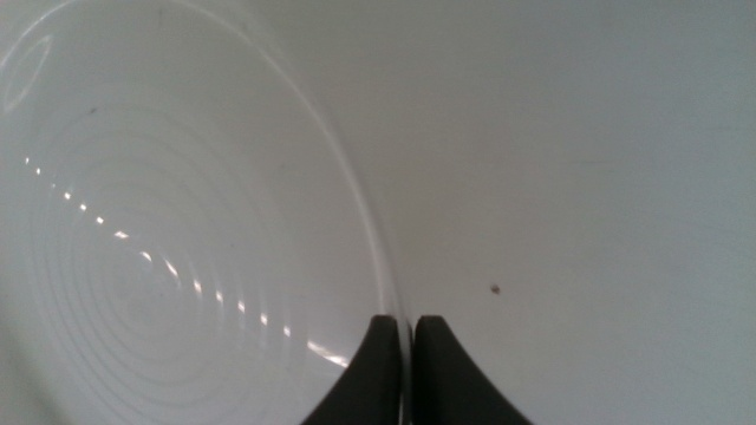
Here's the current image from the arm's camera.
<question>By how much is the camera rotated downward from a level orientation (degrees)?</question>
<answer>74</answer>
